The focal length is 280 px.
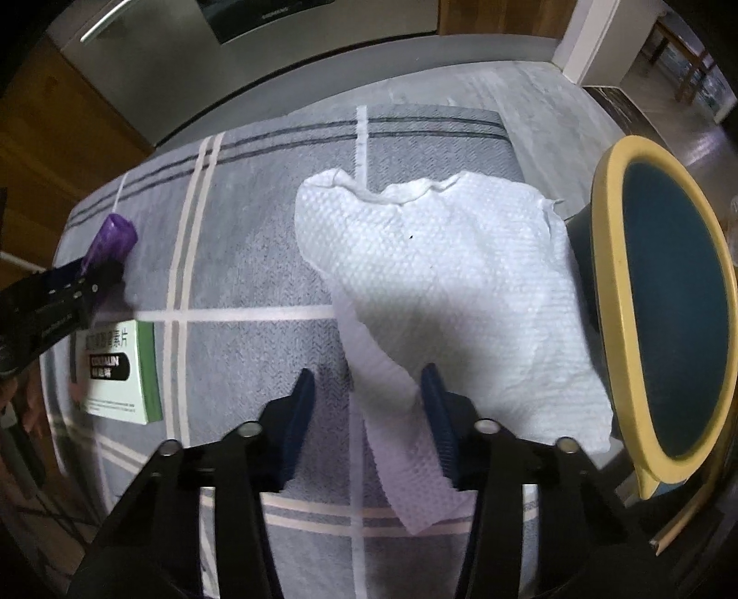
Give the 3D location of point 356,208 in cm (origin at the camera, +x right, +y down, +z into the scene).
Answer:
(-0.7, -4.9, 14.0)

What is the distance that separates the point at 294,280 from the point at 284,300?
12 mm

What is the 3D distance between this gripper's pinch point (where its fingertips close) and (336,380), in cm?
2.2

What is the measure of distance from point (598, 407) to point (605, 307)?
5.0 centimetres

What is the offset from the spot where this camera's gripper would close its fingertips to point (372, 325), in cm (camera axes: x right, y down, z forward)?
(0.0, -2.5, 1.4)

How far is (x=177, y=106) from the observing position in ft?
1.029

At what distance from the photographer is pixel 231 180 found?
0.169m

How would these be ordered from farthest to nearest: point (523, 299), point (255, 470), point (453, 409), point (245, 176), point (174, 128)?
1. point (174, 128)
2. point (245, 176)
3. point (523, 299)
4. point (453, 409)
5. point (255, 470)

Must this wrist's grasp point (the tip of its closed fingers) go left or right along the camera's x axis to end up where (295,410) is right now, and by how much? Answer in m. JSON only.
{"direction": "left", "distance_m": 0.026}

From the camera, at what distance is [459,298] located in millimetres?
141

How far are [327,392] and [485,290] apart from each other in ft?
0.321

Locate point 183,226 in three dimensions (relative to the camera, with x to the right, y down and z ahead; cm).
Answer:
(-13.4, -5.6, 16.8)

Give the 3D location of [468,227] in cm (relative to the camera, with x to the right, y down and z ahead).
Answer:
(5.4, -4.1, 14.4)

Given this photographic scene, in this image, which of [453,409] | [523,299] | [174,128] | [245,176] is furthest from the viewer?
[174,128]

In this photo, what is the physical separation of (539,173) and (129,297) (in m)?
0.593

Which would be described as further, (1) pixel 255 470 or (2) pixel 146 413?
(2) pixel 146 413

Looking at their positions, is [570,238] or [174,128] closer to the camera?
[570,238]

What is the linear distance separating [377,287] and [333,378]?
2.05 inches

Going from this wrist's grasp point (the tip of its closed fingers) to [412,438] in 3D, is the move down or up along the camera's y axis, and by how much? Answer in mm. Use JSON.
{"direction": "down", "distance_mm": 23}

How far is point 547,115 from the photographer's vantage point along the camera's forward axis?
0.427 meters

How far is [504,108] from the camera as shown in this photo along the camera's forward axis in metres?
0.435

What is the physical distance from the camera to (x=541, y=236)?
0.140 m

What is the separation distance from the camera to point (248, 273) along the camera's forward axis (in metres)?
0.156

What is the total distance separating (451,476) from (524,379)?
0.081 meters

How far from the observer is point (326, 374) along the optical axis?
14.2 cm

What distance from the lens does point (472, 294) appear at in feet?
0.459

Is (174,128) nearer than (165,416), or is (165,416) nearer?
(165,416)
